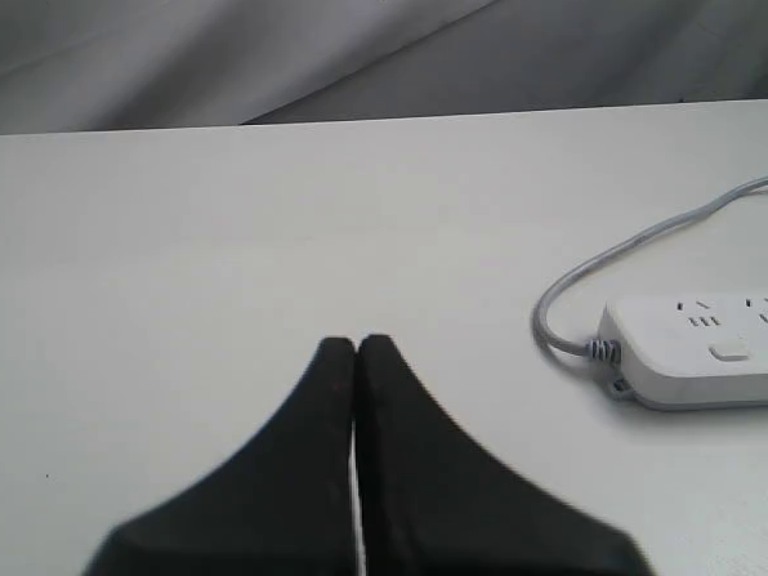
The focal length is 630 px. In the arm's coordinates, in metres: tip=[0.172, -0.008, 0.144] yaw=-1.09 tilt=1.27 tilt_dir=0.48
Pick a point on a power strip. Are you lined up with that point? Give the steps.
Power strip: at (695, 349)
Where the gripper would land if lowered straight down: below the picture
Error right in the picture: about 0.183 m
Error up in the picture: about 0.161 m
Picture right, in the arm's axes = (cos(yaw), sin(yaw)) = (cos(-1.09), sin(-1.09)) = (0.462, -0.887)
Picture up, in the arm's axes = (-sin(yaw), cos(yaw)) = (0.887, 0.462)
Move = error right * picture right + error up * picture up = 0.183 * (0.462, -0.887) + 0.161 * (0.887, 0.462) = (0.227, -0.088) m
Goal = tip + move = (0.172, -0.008) + (0.227, -0.088) = (0.399, -0.096) m
Length of the move = sqrt(0.227^2 + (-0.088)^2) = 0.243 m
Lined up (within 0.02 m)? 0.243 >= 0.02, so no
